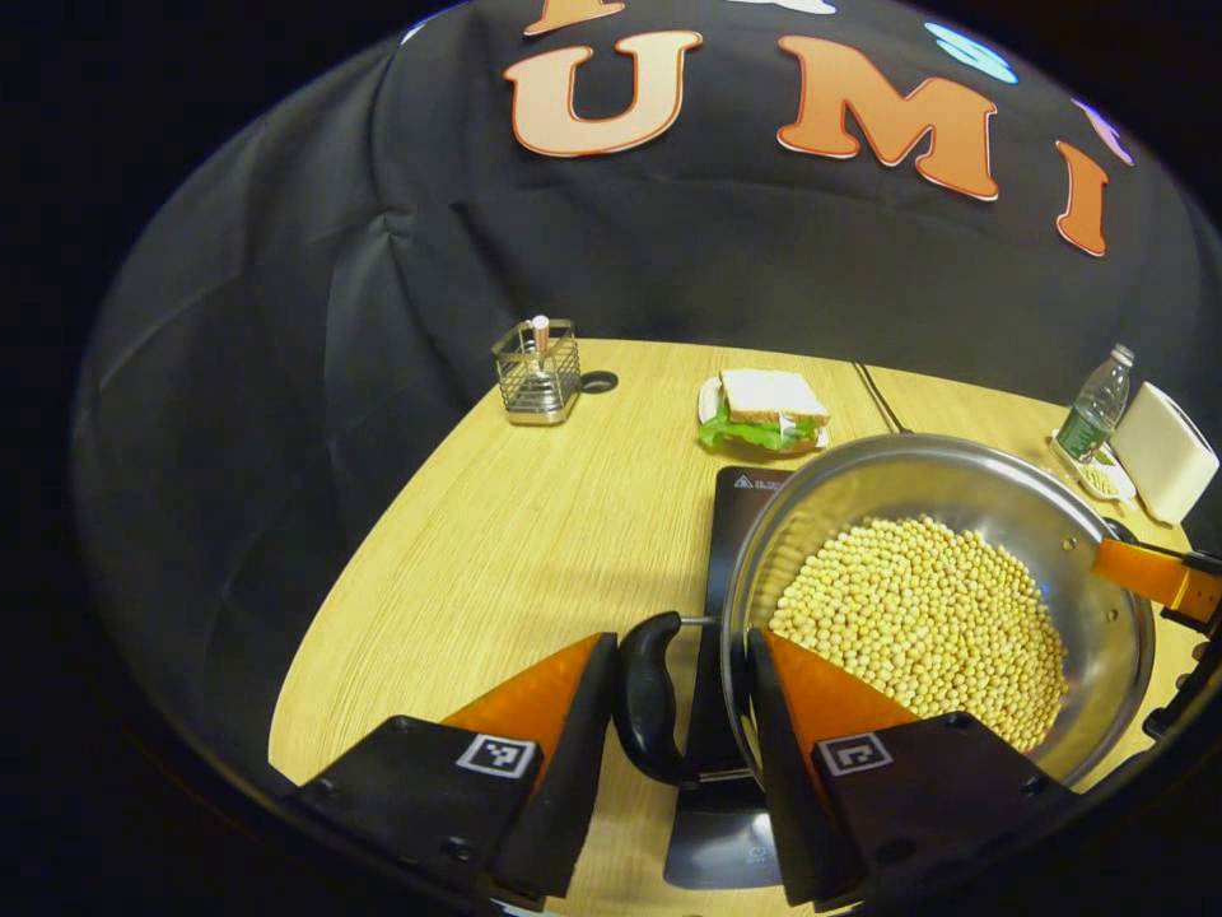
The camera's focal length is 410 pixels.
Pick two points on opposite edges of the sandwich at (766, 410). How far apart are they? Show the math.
Real span: about 15.2 cm
Endpoints: (699, 406), (829, 415)
Span in the image = sqrt((829 - 699)^2 + (415 - 406)^2) = 130 px
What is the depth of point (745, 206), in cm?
46.7
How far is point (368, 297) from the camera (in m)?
0.46
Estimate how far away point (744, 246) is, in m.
0.52
